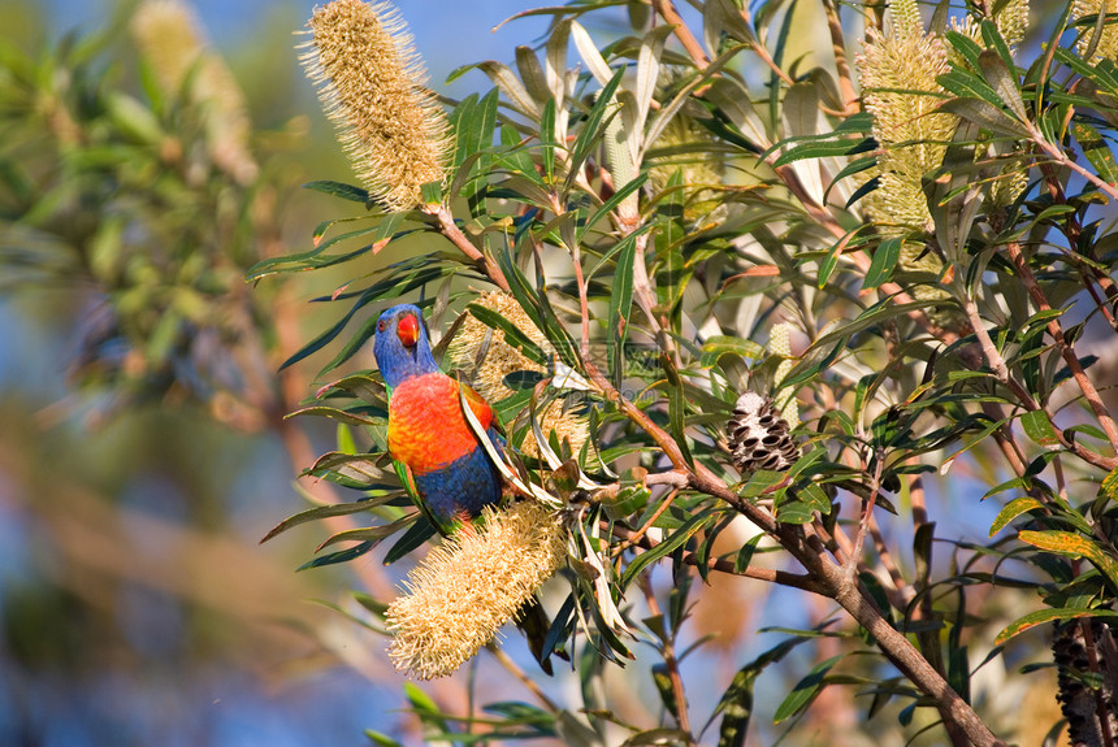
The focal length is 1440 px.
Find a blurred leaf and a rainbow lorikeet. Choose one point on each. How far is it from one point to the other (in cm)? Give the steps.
Blurred leaf: at (325, 513), depth ≈ 84.9 cm
Rainbow lorikeet: at (441, 442), depth ≈ 90.9 cm
Difference in the image plane ≈ 7.4 cm
Depth difference = 90.9 − 84.9 = 6.0 cm
Total distance = √(difference in the image plane² + depth difference²) = √(7.4² + 6.0²) = 9.5 cm
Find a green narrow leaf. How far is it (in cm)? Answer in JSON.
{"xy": [622, 300], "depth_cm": 81.1}
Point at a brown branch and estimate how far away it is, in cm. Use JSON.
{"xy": [670, 660], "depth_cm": 102.4}
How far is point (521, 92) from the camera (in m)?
0.956
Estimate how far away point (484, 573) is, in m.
0.806
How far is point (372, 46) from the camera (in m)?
0.838
